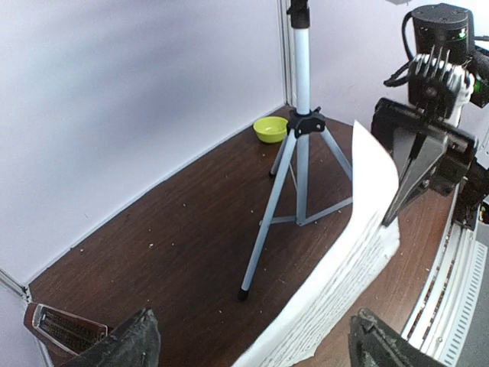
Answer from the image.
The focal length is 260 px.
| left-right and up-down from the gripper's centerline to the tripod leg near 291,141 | Right by 5.4 centimeters / up by 0.3 centimeters |
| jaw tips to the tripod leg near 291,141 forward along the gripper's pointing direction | 29.6 centimeters |
